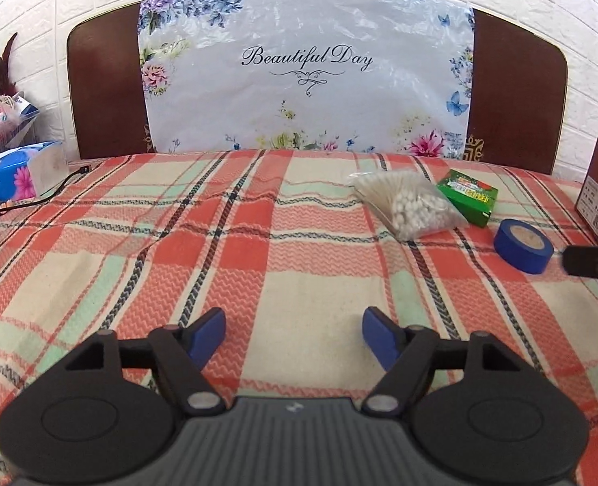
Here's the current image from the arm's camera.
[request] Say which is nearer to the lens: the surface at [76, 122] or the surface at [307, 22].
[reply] The surface at [307, 22].
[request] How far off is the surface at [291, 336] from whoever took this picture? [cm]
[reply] 14.5 cm.
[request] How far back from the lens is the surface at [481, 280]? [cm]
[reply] 17.6 cm.
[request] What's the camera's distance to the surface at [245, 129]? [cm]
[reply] 39.0 cm.
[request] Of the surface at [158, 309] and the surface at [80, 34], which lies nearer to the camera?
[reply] The surface at [158, 309].
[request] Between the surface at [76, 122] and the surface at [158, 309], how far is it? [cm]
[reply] 44.9 cm.
